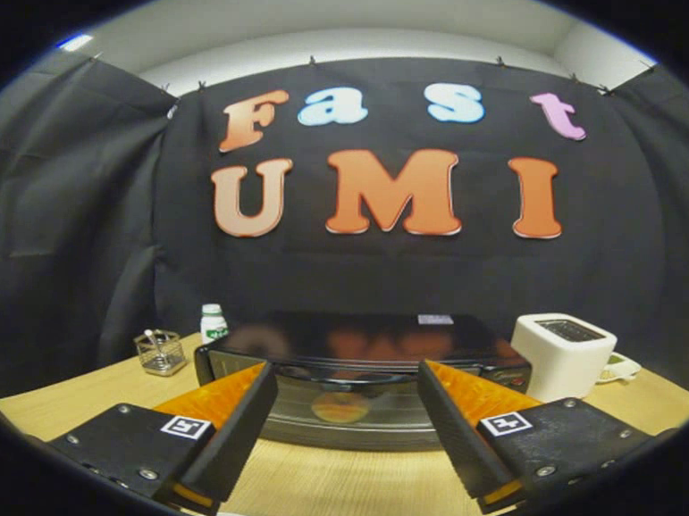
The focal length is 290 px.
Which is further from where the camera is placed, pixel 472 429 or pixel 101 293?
pixel 101 293

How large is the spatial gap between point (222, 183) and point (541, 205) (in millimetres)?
997

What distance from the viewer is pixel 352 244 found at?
31.64 inches

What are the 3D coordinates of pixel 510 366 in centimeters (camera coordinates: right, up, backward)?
(15.3, -11.3, -22.0)

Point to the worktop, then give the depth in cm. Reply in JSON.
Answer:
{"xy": [348, 482], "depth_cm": 21.7}

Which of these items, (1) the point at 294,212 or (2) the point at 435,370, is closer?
(2) the point at 435,370

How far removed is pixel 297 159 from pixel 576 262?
0.91 m

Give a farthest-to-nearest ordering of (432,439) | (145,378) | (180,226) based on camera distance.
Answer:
1. (180,226)
2. (145,378)
3. (432,439)

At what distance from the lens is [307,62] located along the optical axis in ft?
2.87

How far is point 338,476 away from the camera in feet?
0.74

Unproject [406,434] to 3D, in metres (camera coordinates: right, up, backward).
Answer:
(0.066, -0.216, -0.254)

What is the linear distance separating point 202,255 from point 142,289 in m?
0.27

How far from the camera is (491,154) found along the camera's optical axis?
71.0 centimetres

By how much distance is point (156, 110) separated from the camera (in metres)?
0.89

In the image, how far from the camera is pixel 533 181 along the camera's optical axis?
26.89 inches

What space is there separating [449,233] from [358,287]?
0.30 m

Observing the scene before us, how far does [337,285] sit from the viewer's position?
816 mm

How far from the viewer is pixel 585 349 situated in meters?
0.27
